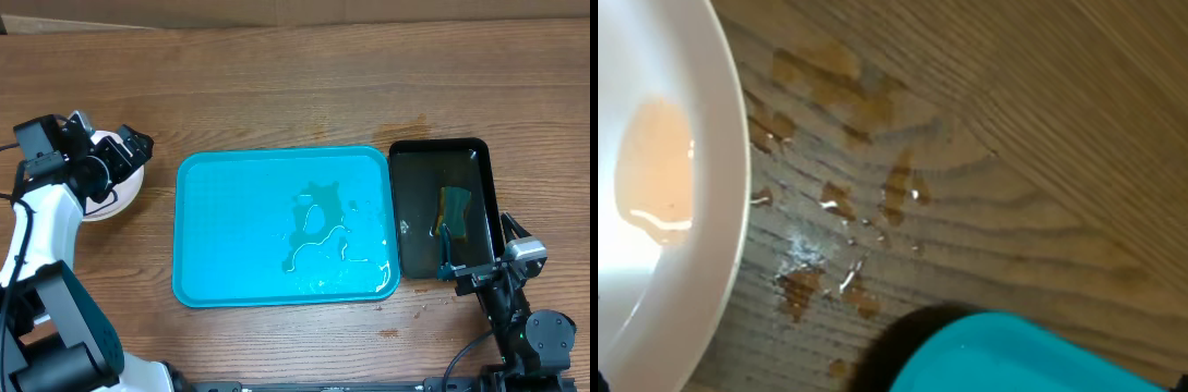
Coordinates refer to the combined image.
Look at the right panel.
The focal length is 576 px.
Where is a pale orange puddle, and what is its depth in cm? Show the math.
Position in the image: (656, 168)
Edge pixels: (654, 100), (654, 238)
Size in the image = 238 - 100 = 138 px
Actual size: about 4.0 cm
Depth = focal length * actual size / size in the image = 576 * 4.0 / 138 = 16.7 cm
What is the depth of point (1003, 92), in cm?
24.2
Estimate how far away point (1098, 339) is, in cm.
26.8
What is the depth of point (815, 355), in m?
0.194
